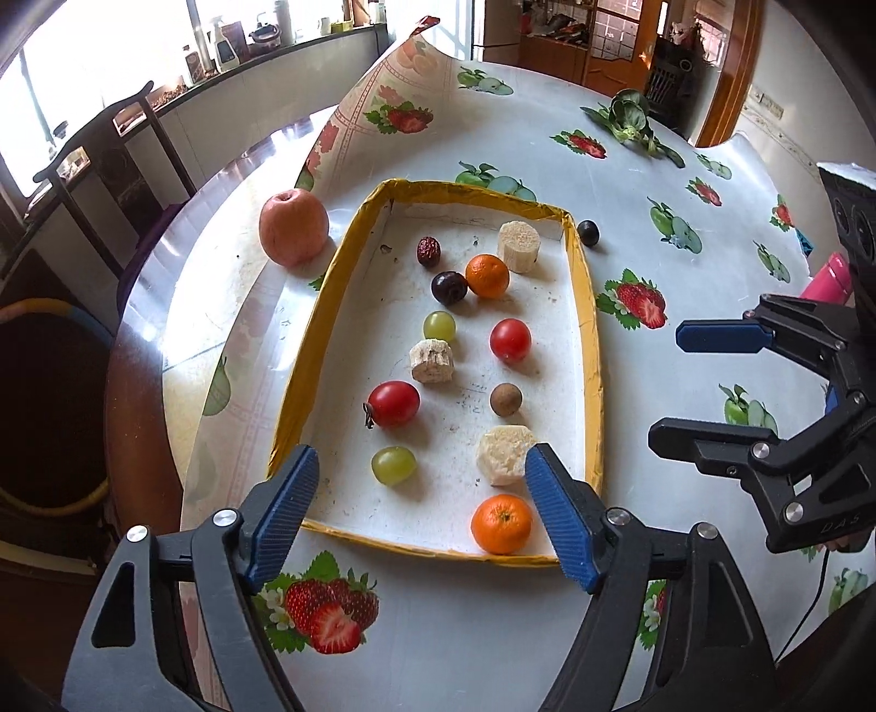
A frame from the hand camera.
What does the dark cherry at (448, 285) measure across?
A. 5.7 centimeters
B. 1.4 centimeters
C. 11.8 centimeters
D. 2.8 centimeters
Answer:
D
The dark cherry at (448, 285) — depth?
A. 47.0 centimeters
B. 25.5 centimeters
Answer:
B
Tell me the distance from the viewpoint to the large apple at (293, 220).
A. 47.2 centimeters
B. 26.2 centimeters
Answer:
B
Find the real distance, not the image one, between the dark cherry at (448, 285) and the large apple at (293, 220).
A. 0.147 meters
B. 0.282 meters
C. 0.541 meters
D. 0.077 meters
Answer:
A
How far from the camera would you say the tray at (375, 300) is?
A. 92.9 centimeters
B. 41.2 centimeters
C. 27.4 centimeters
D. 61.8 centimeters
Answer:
C
